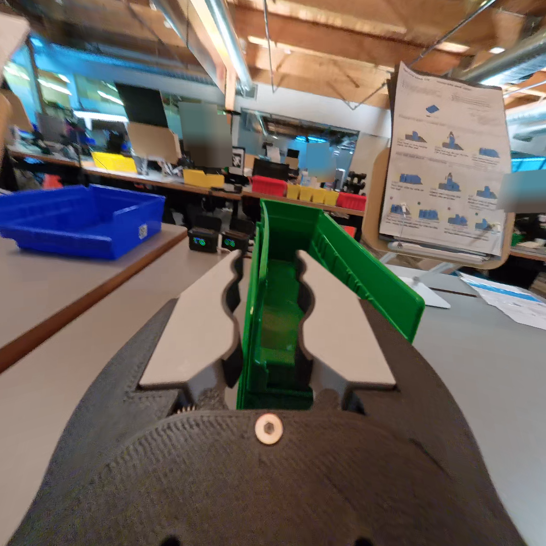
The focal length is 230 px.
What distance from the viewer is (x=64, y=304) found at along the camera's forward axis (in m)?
0.342

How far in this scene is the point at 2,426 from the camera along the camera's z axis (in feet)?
0.661

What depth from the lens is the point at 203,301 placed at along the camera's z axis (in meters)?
0.091

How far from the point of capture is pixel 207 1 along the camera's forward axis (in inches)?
112.39

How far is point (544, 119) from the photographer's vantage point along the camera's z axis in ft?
15.514

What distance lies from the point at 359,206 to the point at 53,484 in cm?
207.5

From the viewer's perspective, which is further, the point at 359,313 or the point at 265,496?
the point at 359,313

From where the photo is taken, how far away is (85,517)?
0.039 meters

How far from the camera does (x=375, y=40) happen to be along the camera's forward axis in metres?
4.276

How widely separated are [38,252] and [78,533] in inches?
24.59

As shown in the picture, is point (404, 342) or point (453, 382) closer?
point (404, 342)

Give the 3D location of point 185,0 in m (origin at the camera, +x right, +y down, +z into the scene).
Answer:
(-1.231, -3.850, 3.236)

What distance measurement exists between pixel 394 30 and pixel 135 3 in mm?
4357

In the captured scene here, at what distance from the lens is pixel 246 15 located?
4154mm

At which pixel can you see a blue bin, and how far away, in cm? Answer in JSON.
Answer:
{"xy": [82, 218], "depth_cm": 63.8}

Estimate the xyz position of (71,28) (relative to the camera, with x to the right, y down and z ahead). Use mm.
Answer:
(-4347, -5280, 4943)

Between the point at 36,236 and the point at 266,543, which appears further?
the point at 36,236

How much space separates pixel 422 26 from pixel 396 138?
182.99 inches

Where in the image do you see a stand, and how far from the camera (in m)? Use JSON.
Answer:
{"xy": [443, 165], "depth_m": 0.518}
